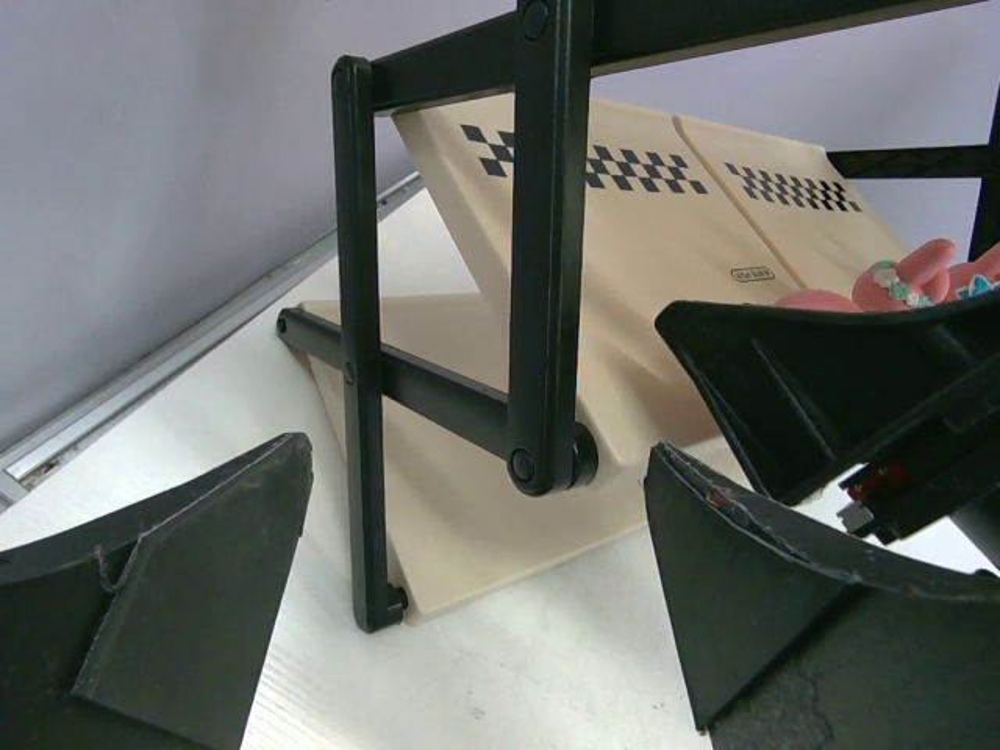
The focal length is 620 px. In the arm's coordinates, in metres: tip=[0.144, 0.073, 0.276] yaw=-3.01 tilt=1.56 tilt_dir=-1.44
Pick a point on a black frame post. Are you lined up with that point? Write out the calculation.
Black frame post: at (380, 602)
Going straight down, the gripper lands at: (271, 679)
Offset right in the picture ≈ 0.047 m
Offset up in the picture ≈ 0.042 m
Picture right, in the arm's axes = (cos(yaw), sin(yaw)) = (cos(-3.01), sin(-3.01)) = (-0.991, -0.131)
Picture up, in the arm's axes = (-sin(yaw), cos(yaw)) = (0.131, -0.991)
Move = offset right * picture right + offset up * picture up = 0.047 * (-0.991, -0.131) + 0.042 * (0.131, -0.991) = (-0.041, -0.048) m
Goal = tip + move = (0.144, 0.073) + (-0.041, -0.048) = (0.103, 0.025) m
Distance to move = sqrt((-0.041)^2 + (-0.048)^2) = 0.063 m
Lined up (within 0.02 m)? 0.063 >= 0.02, so no
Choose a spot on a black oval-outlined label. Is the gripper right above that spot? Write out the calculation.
Black oval-outlined label: at (758, 272)
Going straight down, the gripper lands at: (271, 679)
Offset right in the picture ≈ 0.199 m
Offset up in the picture ≈ 0.209 m
Picture right, in the arm's axes = (cos(yaw), sin(yaw)) = (cos(-3.01), sin(-3.01)) = (-0.991, -0.131)
Picture up, in the arm's axes = (-sin(yaw), cos(yaw)) = (0.131, -0.991)
Move = offset right * picture right + offset up * picture up = 0.199 * (-0.991, -0.131) + 0.209 * (0.131, -0.991) = (-0.170, -0.233) m
Goal = tip + move = (0.144, 0.073) + (-0.170, -0.233) = (-0.026, -0.160) m
Distance to move = sqrt((-0.170)^2 + (-0.233)^2) = 0.288 m
Lined up (within 0.02 m)? 0.288 >= 0.02, so no
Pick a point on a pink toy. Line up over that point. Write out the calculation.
Pink toy: at (974, 277)
Going straight down, the gripper lands at: (271, 679)
Offset right in the picture ≈ 0.357 m
Offset up in the picture ≈ 0.239 m
Picture right, in the arm's axes = (cos(yaw), sin(yaw)) = (cos(-3.01), sin(-3.01)) = (-0.991, -0.131)
Picture up, in the arm's axes = (-sin(yaw), cos(yaw)) = (0.131, -0.991)
Move = offset right * picture right + offset up * picture up = 0.357 * (-0.991, -0.131) + 0.239 * (0.131, -0.991) = (-0.322, -0.284) m
Goal = tip + move = (0.144, 0.073) + (-0.322, -0.284) = (-0.178, -0.211) m
Distance to move = sqrt((-0.322)^2 + (-0.284)^2) = 0.429 m
Lined up before moving (within 0.02 m)? 0.429 >= 0.02, so no
